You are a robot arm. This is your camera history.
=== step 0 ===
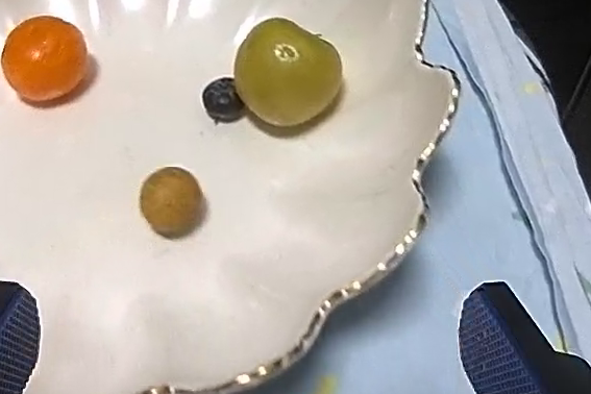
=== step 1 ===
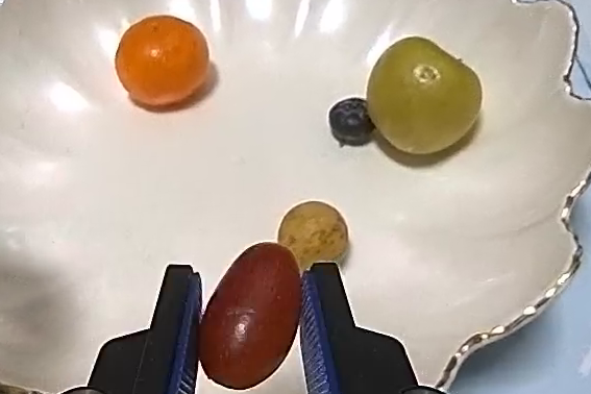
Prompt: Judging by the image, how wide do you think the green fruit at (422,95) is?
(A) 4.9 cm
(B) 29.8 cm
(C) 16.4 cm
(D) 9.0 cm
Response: A

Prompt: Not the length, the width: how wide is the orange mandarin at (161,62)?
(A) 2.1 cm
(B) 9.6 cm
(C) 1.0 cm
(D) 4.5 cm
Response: D

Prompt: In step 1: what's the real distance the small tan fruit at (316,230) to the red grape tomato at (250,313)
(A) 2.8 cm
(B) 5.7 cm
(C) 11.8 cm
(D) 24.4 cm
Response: C

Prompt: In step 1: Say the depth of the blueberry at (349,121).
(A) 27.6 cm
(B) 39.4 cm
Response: A

